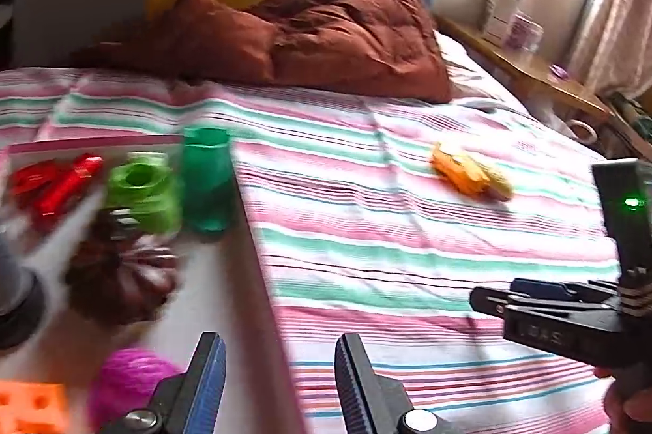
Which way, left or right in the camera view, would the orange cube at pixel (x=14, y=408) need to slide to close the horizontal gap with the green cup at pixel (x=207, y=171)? Right.
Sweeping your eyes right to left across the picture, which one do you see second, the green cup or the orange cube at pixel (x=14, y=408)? The orange cube.
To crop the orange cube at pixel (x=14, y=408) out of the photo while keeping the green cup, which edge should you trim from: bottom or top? Bottom.
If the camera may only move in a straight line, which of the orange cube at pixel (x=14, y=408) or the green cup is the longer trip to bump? The green cup.
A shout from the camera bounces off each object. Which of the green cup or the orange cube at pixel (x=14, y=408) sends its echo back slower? The green cup.
